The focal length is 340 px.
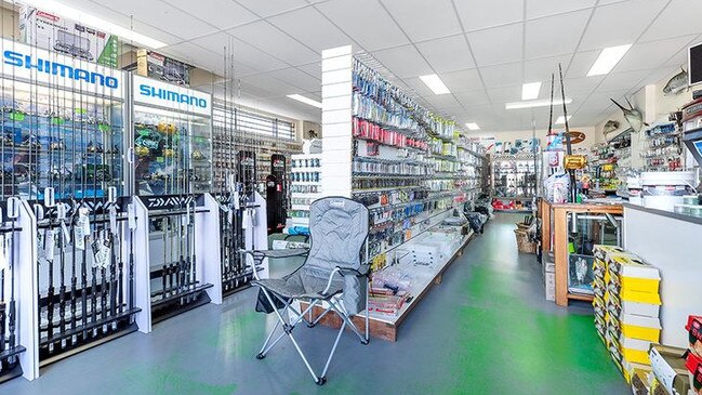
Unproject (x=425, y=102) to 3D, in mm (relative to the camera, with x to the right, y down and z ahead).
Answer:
(1780, -2270, 8164)

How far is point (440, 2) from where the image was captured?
363 centimetres

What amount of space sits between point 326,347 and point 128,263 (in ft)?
6.15

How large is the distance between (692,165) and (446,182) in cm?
327

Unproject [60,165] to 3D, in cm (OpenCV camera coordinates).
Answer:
(-237, -26, 279)

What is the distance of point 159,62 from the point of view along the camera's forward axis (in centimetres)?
388

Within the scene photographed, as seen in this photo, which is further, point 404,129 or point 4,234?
point 404,129

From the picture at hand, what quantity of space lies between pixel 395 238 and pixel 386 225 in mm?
335

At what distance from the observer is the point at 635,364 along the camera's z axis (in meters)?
2.07

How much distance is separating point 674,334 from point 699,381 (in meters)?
0.99

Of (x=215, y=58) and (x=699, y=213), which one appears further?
(x=215, y=58)

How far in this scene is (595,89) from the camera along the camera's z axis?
7.16 metres

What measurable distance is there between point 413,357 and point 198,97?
3563 mm

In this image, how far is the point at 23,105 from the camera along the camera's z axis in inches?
122

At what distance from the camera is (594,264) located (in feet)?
9.69

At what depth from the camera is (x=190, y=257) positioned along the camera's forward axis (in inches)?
144

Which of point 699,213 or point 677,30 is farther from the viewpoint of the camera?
point 677,30

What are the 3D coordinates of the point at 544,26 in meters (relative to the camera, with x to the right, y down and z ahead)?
(2.37, -2.09, 4.19)

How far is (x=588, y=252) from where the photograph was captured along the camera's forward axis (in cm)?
354

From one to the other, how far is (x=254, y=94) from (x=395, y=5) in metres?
4.79

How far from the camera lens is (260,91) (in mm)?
7398

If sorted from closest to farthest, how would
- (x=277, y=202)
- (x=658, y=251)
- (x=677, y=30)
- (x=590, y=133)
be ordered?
1. (x=658, y=251)
2. (x=677, y=30)
3. (x=277, y=202)
4. (x=590, y=133)

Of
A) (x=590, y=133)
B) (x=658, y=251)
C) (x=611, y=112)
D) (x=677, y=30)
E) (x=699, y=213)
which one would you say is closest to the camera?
(x=699, y=213)
